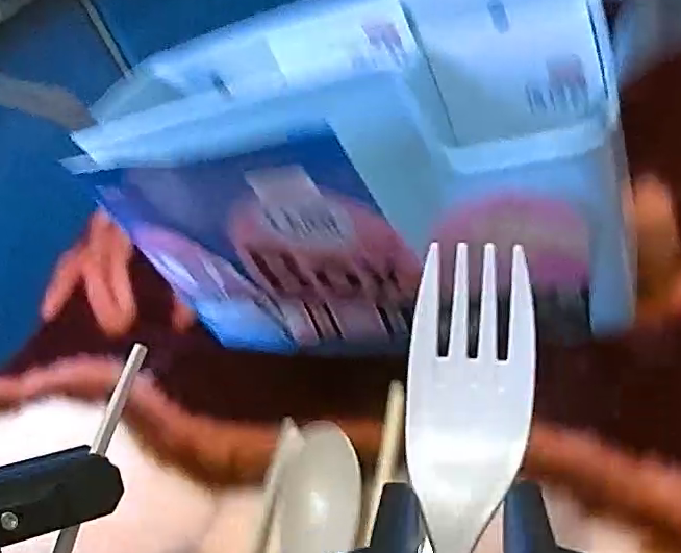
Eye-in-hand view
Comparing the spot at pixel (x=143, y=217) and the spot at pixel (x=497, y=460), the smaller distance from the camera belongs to the spot at pixel (x=497, y=460).
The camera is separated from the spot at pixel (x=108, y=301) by 391 mm.
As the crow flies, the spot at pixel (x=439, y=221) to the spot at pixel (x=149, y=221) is 106 mm.
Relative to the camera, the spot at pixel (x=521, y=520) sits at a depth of 103 mm.
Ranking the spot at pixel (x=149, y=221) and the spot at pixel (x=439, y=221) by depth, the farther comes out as the spot at pixel (x=149, y=221).
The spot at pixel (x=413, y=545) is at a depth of 101 mm.
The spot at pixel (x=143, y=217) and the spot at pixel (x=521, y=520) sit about 170 mm from each other.
